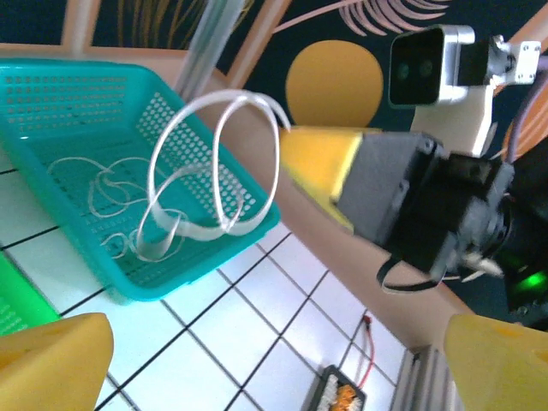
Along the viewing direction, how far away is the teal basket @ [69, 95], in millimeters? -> Estimated at 482 millimeters.
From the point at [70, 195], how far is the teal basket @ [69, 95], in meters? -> Straight line: 0.151 meters.
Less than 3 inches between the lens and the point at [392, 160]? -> no
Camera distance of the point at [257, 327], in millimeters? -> The camera is 479 millimeters from the point at [257, 327].
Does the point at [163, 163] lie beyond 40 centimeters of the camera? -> yes
